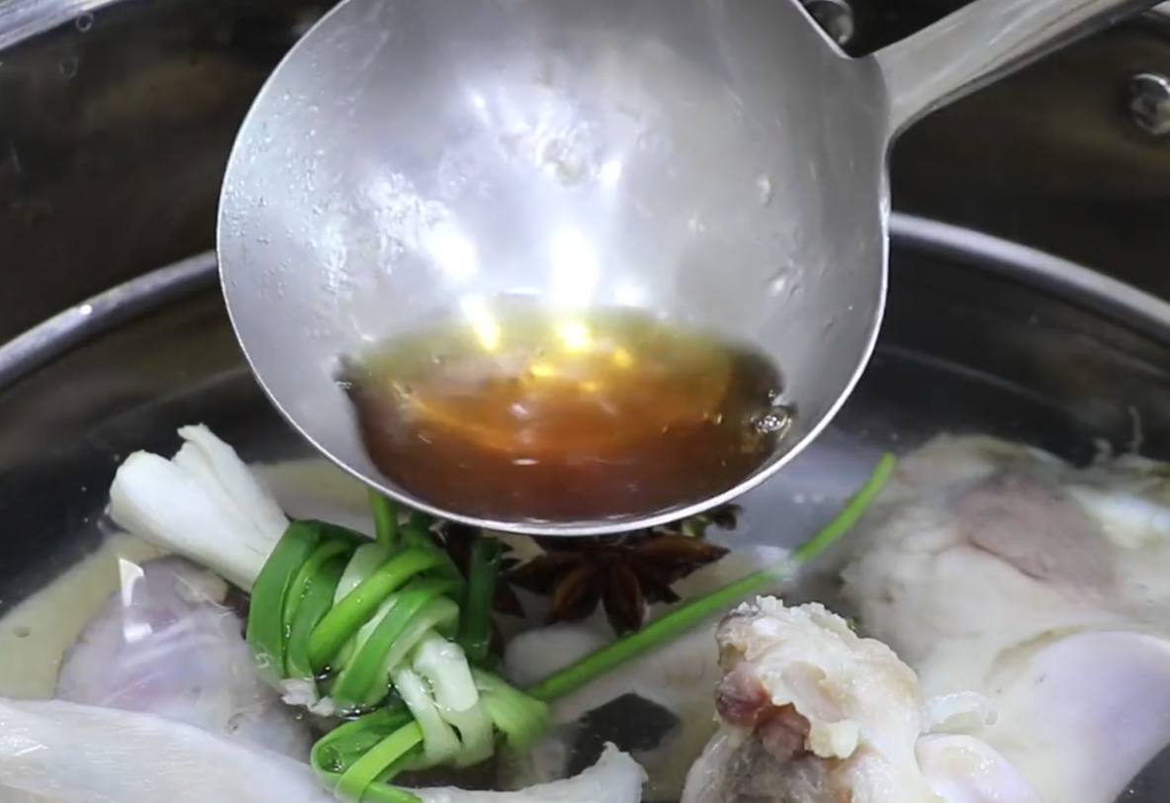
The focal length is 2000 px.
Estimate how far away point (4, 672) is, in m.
0.282
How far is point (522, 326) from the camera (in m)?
0.286
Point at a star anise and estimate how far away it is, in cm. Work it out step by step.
Position in the image: (611, 574)
Edge pixels: (508, 583), (726, 553)
Size in the image = √((726 - 508)² + (583 - 553)²) = 220 px
Physical size ≈ 3.2 cm
Distance = focal length · physical size / size in the image = 2000 · 3.2 / 220 = 29.1 cm
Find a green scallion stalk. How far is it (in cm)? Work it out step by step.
Position in the image: (708, 601)
Edge pixels: (536, 696), (894, 465)
Size in the image = √((894 - 536)² + (696 - 465)²) = 426 px
Physical size ≈ 6.0 cm
Distance = focal length · physical size / size in the image = 2000 · 6.0 / 426 = 28.2 cm
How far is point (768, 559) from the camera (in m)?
0.302
